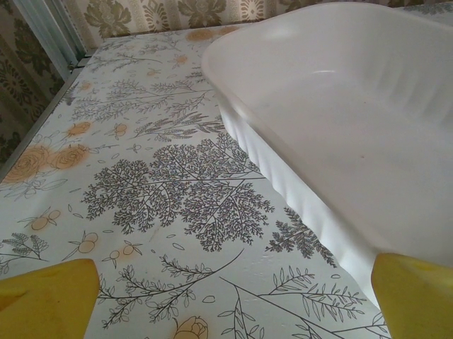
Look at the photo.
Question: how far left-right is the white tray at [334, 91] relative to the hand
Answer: 9.5 cm right

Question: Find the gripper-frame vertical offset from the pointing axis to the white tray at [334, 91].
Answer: 2.7 cm up

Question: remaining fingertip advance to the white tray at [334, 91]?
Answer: About 19.1 cm

